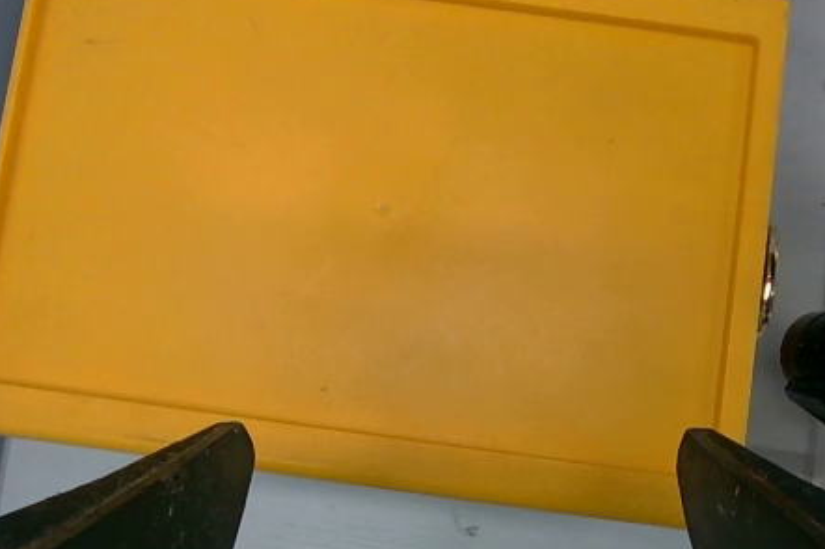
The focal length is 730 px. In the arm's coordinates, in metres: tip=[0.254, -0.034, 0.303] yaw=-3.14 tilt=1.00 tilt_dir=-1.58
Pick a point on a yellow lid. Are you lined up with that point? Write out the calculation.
Yellow lid: pixel (414, 213)
Where the gripper would land if lowered vertically: (469, 439)
Offset right in the picture ≈ -0.017 m
Offset up in the picture ≈ 0.066 m
Picture right, in the arm's axes = (cos(yaw), sin(yaw)) = (cos(-3.14), sin(-3.14)) = (-1.000, -0.002)
Picture up, in the arm's axes = (-sin(yaw), cos(yaw)) = (0.002, -1.000)
Move = offset right × picture right + offset up × picture up = -0.017 × (-1.000, -0.002) + 0.066 × (0.002, -1.000) = (0.017, -0.066) m
Goal = tip + move = (0.254, -0.034) + (0.017, -0.066) = (0.271, -0.100) m
Length of the move = √(0.017² + (-0.066)²) = 0.068 m
Lined up (within 0.02 m)? 0.068 ≥ 0.02, so no
